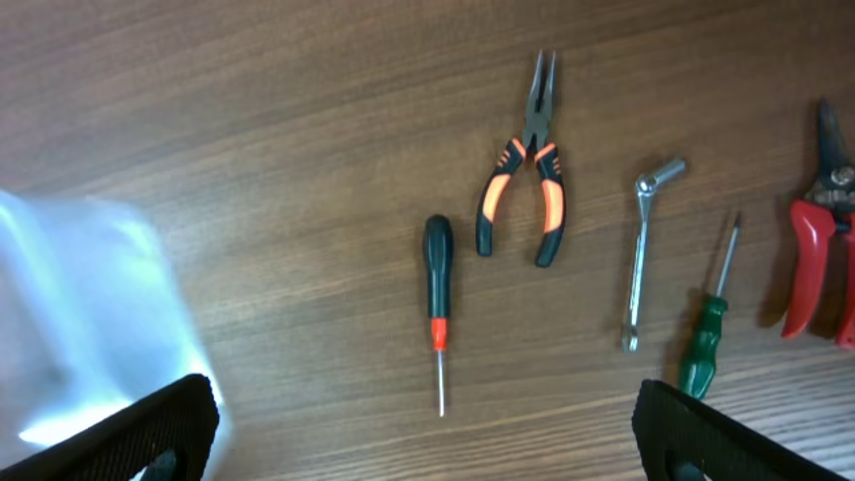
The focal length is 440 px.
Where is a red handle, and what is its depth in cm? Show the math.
Location: (811, 219)
Edges: (804, 328), (813, 205)
Size in pixels = √((813 - 804)² + (328 - 205)²) = 123 px
Real size ≈ 8.3 cm
Distance from the camera = focal length · real size / size in pixels = 440 · 8.3 / 123 = 29.7 cm
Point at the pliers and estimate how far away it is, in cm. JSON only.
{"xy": [532, 144], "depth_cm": 33.4}
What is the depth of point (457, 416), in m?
0.322
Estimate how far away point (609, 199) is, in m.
0.324
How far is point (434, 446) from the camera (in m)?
0.322
